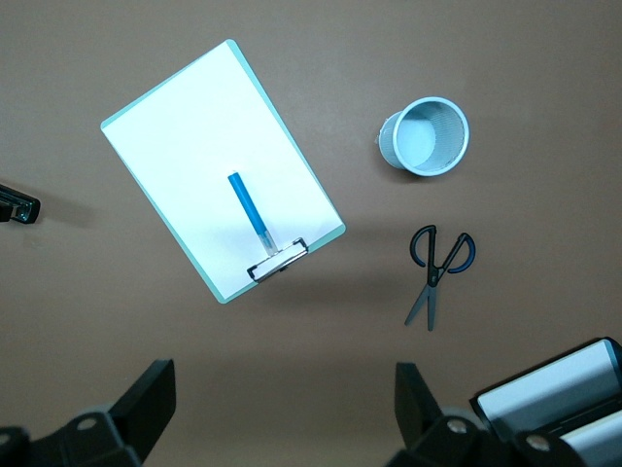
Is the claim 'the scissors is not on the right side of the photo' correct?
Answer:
no
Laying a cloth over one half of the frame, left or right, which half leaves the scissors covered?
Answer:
right
